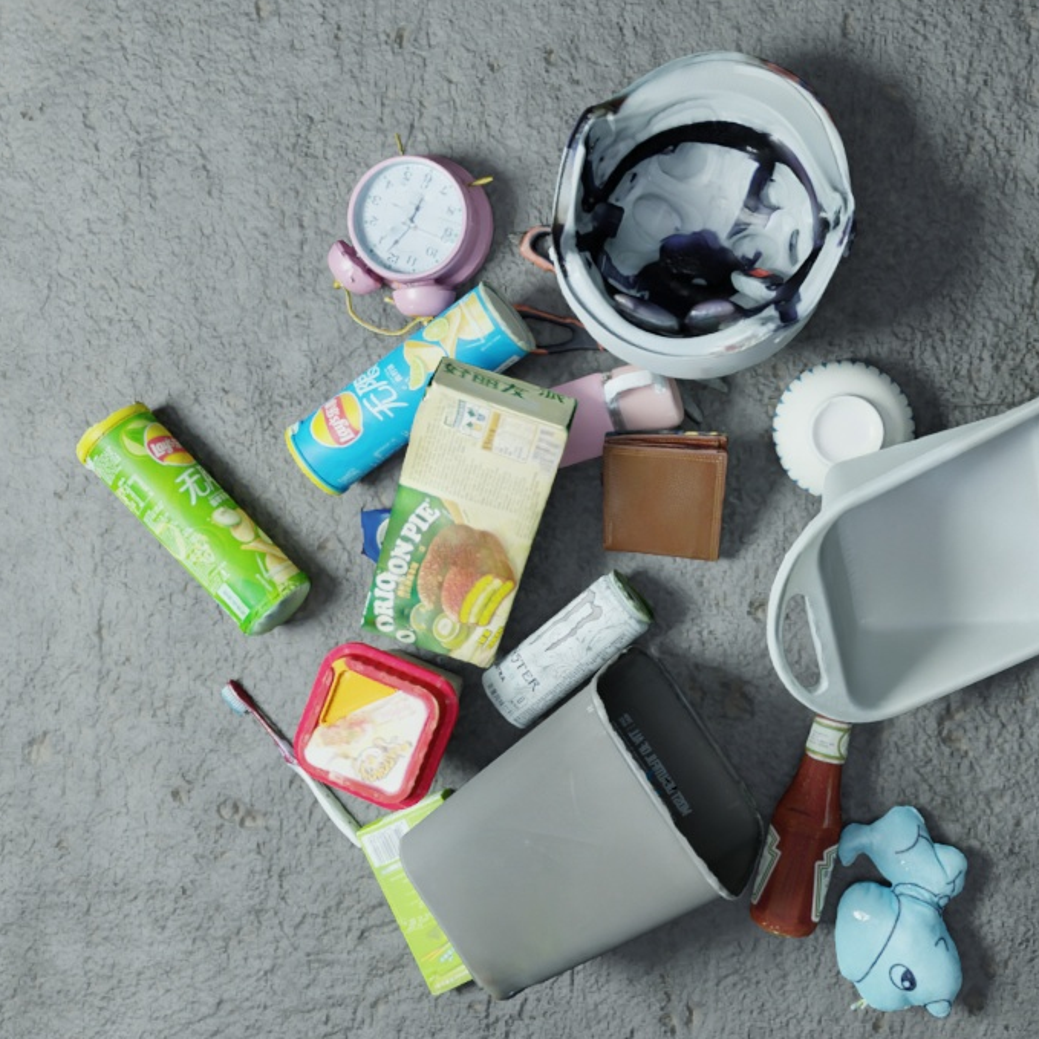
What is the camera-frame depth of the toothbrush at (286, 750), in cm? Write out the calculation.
Edges: (224, 684), (357, 837)
Physical size parallel to the image plane ≈ 17.7 cm
Apparent size = sqrt((357 - 224)^2 + (837 - 684)^2) = 203 px
Focal length ≈ 1400 px
Distance = focal length * physical size / apparent size = 1400 * 17.7 / 203 = 122.1 cm
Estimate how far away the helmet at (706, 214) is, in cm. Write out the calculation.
Edges: (520, 241), (852, 239)
Physical size parallel to the image plane ≈ 25.9 cm
Apparent size = sqrt((852 - 520)^2 + (241 - 239)^2) = 332 px
Distance = focal length * physical size / apparent size = 1400 * 25.9 / 332 = 109.2 cm
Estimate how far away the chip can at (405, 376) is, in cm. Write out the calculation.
Edges: (300, 469), (514, 309)
Physical size parallel to the image plane ≈ 22.0 cm
Apparent size = sqrt((514 - 300)^2 + (469 - 309)^2) = 267 px
Distance = focal length * physical size / apparent size = 1400 * 22.0 / 267 = 115.4 cm
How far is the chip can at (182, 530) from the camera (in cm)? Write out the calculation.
Edges: (99, 421), (288, 619)
Physical size parallel to the image plane ≈ 23.2 cm
Apparent size = sqrt((288 - 99)^2 + (619 - 421)^2) = 274 px
Distance = focal length * physical size / apparent size = 1400 * 23.2 / 274 = 118.5 cm
